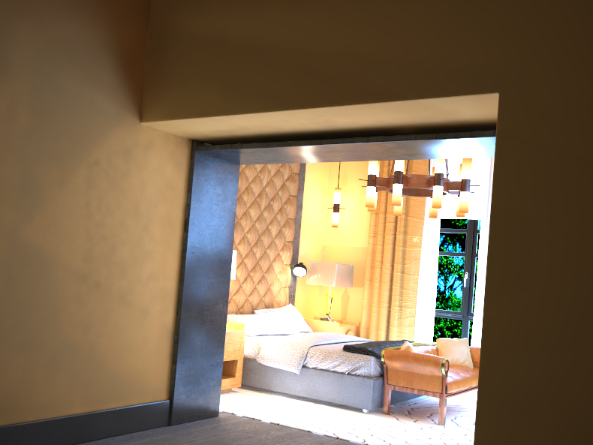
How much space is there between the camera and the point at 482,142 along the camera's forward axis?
408 centimetres

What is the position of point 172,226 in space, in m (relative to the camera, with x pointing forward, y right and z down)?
(4.99, -0.94, 0.03)

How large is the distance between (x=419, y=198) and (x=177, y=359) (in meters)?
4.47

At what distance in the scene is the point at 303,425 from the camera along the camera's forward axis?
5332 millimetres

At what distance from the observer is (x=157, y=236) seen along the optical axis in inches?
191

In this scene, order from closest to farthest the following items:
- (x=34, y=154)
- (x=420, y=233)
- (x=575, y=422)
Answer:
(x=575, y=422), (x=34, y=154), (x=420, y=233)

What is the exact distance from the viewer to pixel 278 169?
8213mm

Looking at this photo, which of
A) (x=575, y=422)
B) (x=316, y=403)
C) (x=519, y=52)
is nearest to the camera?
(x=575, y=422)

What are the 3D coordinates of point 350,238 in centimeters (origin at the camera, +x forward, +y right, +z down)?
(912, 74, 22)

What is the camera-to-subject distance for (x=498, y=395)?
3.20 meters

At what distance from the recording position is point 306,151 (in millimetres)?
4817

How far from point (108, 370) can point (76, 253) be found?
0.86 meters

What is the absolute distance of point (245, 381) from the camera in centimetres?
678

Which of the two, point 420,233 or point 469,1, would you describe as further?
point 420,233

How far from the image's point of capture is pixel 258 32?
4.22 m

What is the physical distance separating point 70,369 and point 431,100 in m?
2.76

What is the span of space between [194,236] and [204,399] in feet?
4.37

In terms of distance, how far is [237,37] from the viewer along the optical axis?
4.31 m

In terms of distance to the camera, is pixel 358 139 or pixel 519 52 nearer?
pixel 519 52

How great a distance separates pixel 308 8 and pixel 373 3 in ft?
1.42

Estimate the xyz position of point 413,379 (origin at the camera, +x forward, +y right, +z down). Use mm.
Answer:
(6025, 1059, 1426)

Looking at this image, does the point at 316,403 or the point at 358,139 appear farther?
the point at 316,403

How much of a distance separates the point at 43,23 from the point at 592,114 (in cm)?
309
